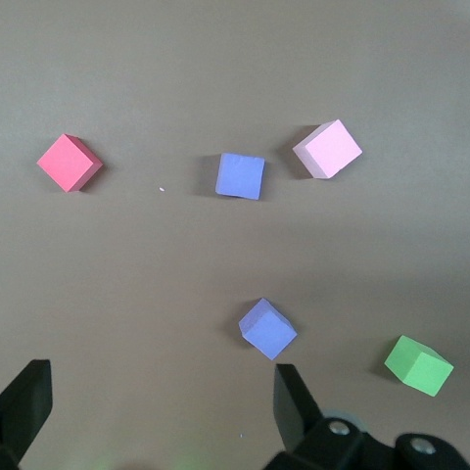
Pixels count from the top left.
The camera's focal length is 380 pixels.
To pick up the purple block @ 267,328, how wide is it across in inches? ~3.1 in
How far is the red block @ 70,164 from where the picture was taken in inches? ~21.5 in
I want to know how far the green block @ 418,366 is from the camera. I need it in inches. ~23.2 in
